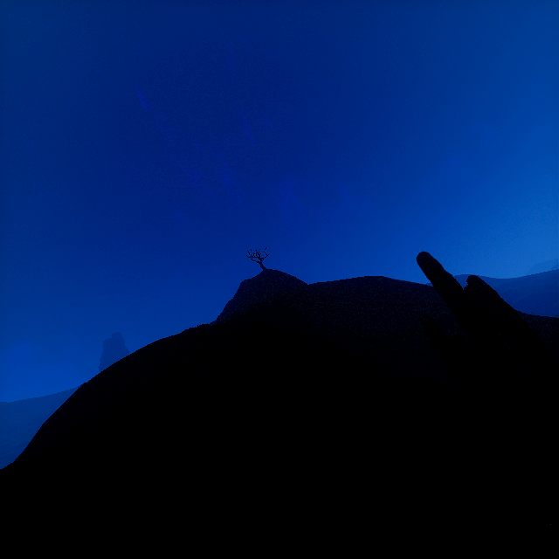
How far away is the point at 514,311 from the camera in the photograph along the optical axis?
5176 mm

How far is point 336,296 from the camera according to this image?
22.7 m

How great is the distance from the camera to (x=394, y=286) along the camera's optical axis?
80.1ft

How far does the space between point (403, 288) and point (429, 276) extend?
65.3 ft

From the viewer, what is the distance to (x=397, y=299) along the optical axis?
75.7 ft

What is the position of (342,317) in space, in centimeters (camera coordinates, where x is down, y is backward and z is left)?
(273, -2008, -455)

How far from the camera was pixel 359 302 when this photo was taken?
23.5m

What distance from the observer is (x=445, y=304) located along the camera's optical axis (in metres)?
21.5

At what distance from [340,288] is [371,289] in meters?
2.71

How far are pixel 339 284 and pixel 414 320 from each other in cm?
717

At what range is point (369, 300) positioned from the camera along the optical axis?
2356cm

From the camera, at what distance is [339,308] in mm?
21078

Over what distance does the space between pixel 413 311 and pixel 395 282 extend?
390 cm

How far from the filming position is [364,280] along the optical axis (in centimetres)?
2555

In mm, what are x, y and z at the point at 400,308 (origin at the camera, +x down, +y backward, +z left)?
(2328, -22234, -9623)

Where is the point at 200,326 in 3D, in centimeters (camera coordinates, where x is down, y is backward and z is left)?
(192, -1151, 325)

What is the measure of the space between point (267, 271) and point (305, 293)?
43.4 feet
